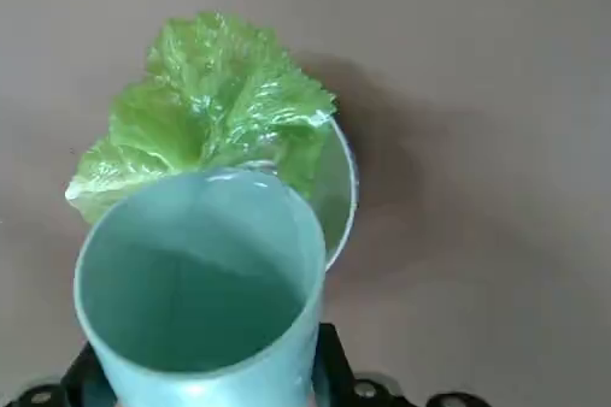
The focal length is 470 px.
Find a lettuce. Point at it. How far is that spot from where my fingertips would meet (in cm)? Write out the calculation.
Where the fingertips would meet: at (219, 337), depth ≈ 15.6 cm
Lettuce: at (207, 108), depth ≈ 24.1 cm
Forward = object depth − fingertip depth = 24.1 − 15.6 = 8.5 cm
Right of the fingertips ≈ -1.1 cm
Down from the fingertips ≈ -8.8 cm
Straight-line distance = √(forward² + right² + down²) = √(8.5² + (-1.1)² + (-8.8)²) = 12.3 cm
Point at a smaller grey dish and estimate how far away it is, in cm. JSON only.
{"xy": [339, 198], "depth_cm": 21.9}
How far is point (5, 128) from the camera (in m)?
0.41
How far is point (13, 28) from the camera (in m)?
0.39
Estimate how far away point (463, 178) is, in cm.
23.3
